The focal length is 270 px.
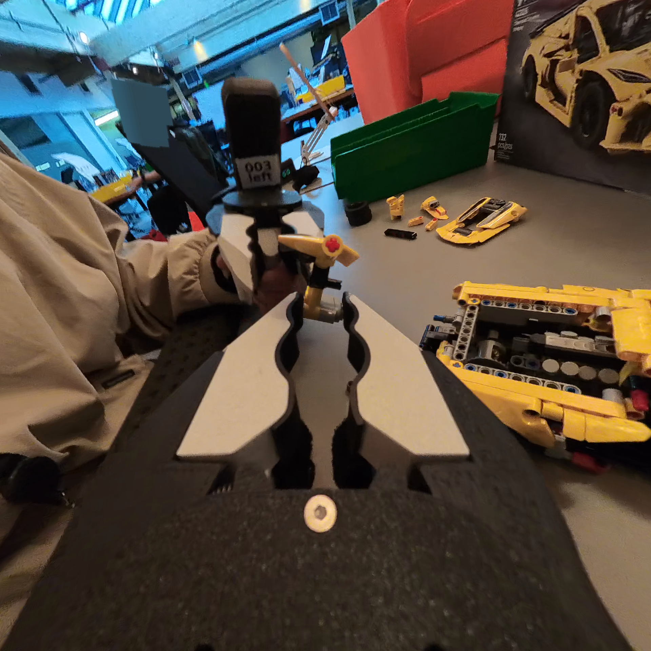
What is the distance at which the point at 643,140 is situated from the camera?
293mm

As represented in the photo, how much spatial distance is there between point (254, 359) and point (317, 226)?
15.5 cm

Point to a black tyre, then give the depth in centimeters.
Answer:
(357, 213), 47.5 centimeters

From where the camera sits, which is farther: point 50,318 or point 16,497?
point 50,318

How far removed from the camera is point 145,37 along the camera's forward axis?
4.565 meters

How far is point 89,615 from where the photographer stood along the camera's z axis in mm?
39

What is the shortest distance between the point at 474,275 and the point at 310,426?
0.788 ft

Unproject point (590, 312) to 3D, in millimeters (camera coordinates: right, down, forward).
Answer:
(174, -9, 179)

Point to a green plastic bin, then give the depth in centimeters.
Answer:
[412,148], 48.1 centimeters

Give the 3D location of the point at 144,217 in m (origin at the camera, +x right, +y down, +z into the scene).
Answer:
(-2.654, -1.593, 4.015)

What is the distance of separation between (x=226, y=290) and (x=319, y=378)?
184mm

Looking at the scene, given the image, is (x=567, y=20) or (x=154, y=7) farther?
(x=154, y=7)

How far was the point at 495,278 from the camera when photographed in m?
0.292

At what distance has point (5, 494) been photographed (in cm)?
19.4

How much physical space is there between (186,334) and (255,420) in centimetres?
33.3

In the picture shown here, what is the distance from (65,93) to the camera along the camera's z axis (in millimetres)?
4789

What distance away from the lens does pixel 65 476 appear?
26.9 centimetres

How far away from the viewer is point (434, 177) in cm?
52.2

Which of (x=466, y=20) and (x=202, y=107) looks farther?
(x=202, y=107)
